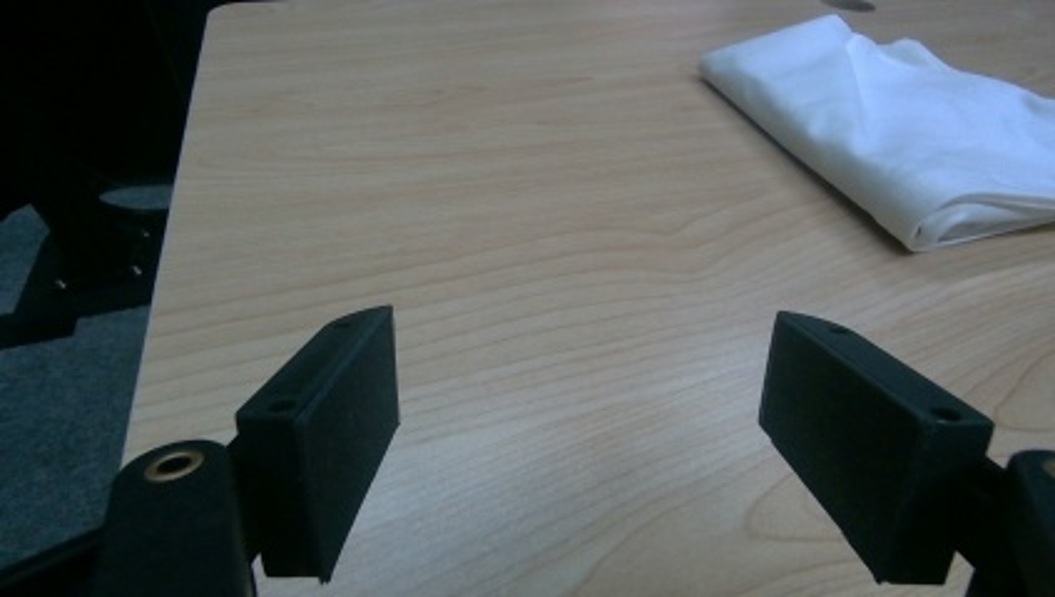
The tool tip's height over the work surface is 5.6cm.
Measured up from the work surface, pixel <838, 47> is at 3.5cm.
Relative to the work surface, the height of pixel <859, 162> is 2.4cm.
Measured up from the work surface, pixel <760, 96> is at 1.8cm.
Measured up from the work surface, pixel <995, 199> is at 2.8cm.
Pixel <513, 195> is 0.0cm above the work surface.
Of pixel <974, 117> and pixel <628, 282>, pixel <628, 282> is lower.
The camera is 14.0cm above the work surface.
